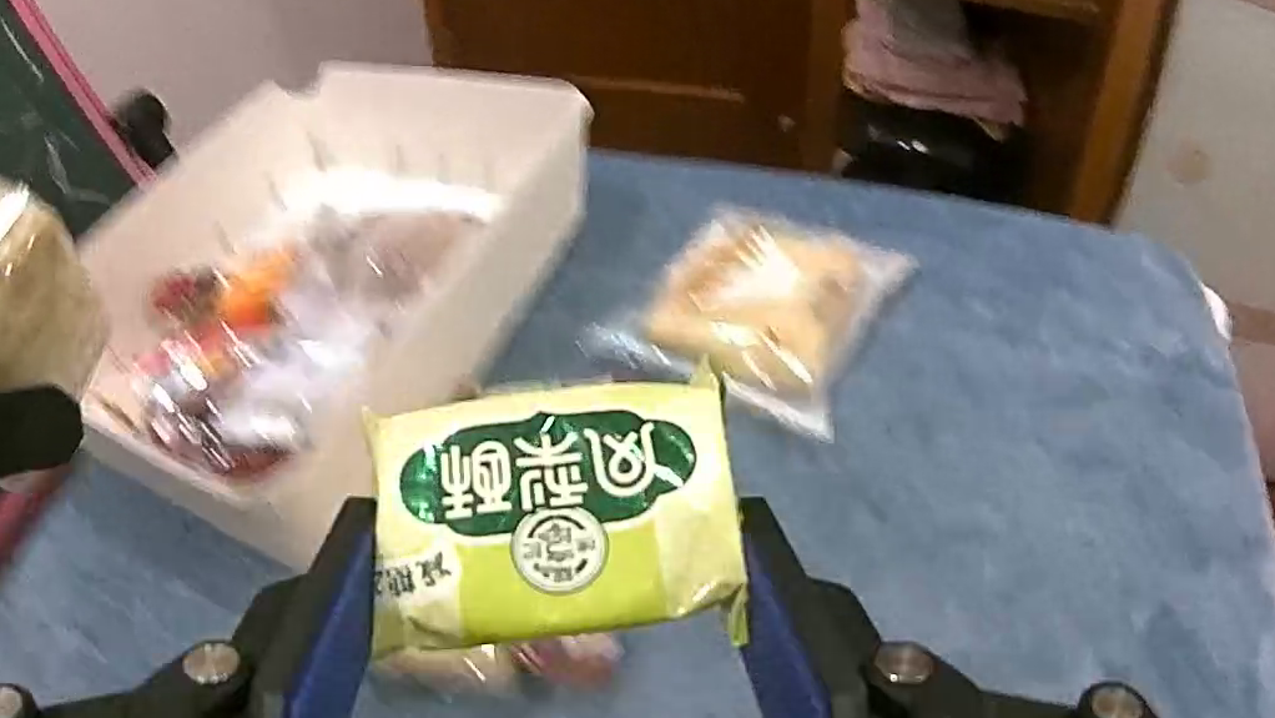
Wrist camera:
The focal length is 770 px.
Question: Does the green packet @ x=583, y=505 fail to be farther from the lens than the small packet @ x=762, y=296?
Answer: yes

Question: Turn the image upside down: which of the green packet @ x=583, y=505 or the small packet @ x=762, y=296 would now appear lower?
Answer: the small packet

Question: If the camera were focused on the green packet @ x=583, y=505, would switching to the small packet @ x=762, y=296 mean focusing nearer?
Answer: no

